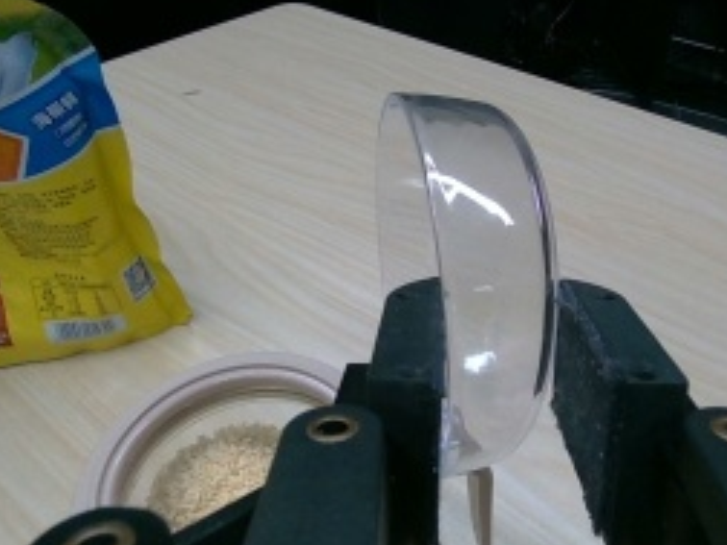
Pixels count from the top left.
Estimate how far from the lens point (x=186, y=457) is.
0.186 meters
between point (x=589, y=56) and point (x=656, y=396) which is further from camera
Point (x=589, y=56)
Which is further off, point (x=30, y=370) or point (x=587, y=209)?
Point (x=587, y=209)
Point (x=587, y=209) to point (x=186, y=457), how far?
0.309 meters
